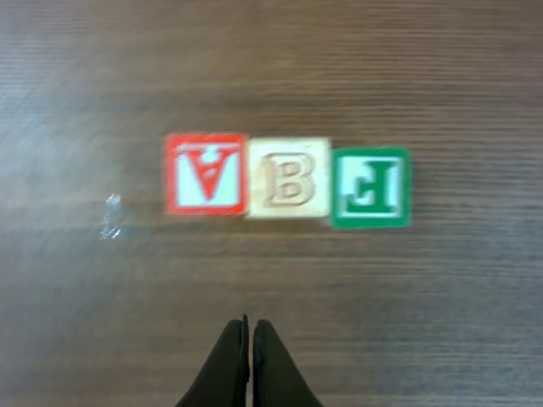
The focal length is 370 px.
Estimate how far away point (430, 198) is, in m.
0.167
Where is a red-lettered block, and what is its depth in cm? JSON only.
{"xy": [206, 187], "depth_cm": 13.8}
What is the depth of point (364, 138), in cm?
16.7
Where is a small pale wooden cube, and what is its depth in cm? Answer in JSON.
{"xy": [290, 162], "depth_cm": 13.7}
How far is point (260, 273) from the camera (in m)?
0.169
